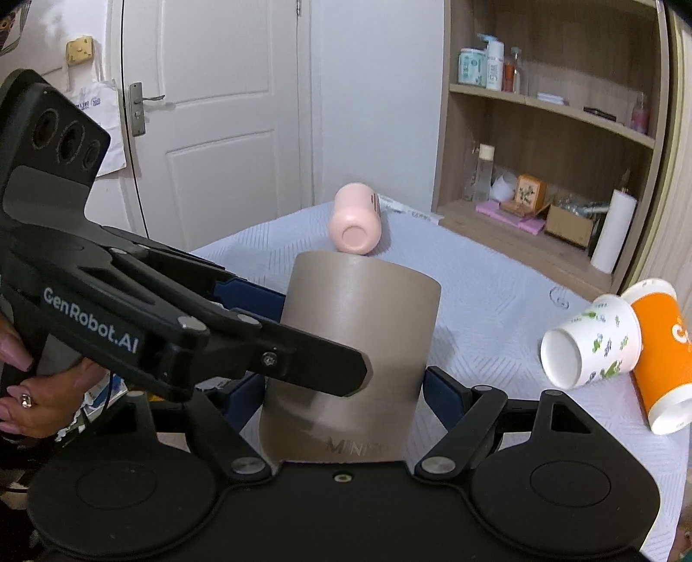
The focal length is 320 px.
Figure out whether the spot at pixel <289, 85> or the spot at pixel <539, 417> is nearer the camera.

spot at pixel <539, 417>

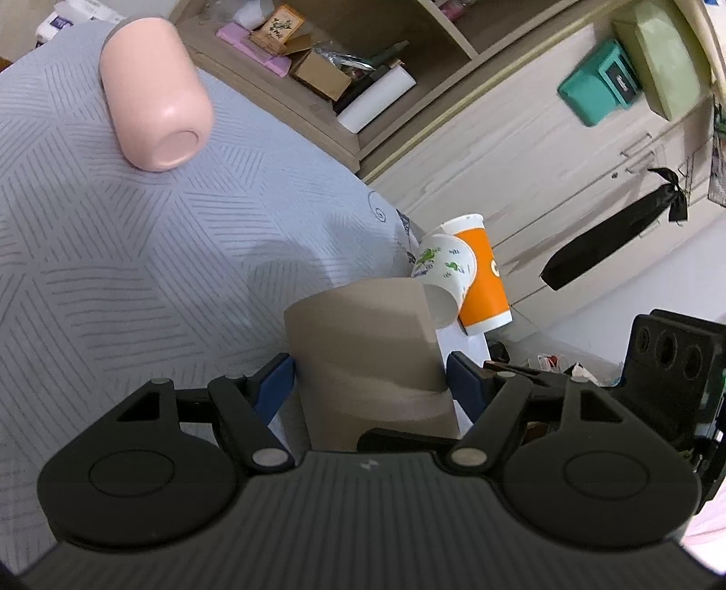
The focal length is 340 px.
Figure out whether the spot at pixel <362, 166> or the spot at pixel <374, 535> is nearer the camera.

spot at pixel <374, 535>

